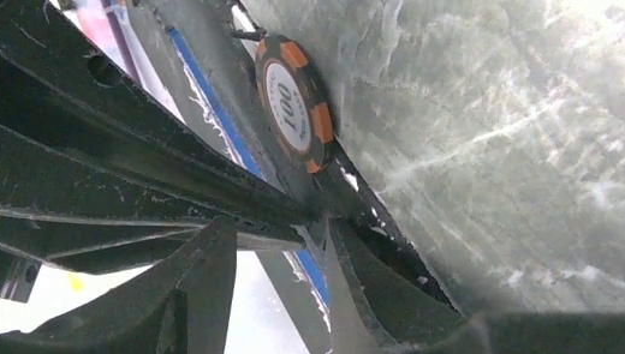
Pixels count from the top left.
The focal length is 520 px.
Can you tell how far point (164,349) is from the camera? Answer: 7.3 centimeters
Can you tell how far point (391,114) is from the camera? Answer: 10.9 centimeters
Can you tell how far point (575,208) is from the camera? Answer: 7.6 centimeters
